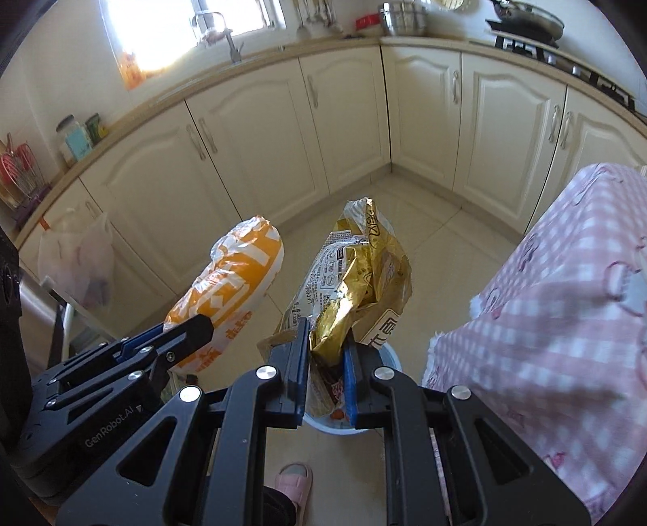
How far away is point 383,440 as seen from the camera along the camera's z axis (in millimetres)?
586

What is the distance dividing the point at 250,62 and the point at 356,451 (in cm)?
127.7

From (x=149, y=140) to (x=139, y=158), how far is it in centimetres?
6.7

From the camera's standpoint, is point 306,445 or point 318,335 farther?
point 306,445

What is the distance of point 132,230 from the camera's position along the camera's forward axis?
713 millimetres

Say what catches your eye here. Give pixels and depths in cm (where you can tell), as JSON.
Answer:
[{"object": "pink checked tablecloth", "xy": [565, 304]}, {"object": "crinkled gold foil snack wrapper", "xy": [359, 283], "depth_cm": 11.6}]

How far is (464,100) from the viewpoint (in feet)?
2.302

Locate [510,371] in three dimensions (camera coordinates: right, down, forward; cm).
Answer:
(15.5, 8.9, 14.8)

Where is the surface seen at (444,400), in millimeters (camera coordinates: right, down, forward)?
(39, 44, 65)

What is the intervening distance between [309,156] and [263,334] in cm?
74.9

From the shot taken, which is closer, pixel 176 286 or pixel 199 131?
pixel 199 131

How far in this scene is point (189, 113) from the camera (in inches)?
24.16

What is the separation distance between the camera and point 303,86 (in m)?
0.778

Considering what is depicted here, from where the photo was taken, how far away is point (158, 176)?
67.7 centimetres

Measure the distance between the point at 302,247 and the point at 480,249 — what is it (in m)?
0.803

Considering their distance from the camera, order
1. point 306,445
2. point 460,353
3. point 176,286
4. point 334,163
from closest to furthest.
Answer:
point 460,353
point 306,445
point 176,286
point 334,163

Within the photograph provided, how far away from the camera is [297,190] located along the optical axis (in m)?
1.076

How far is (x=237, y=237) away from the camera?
0.169m
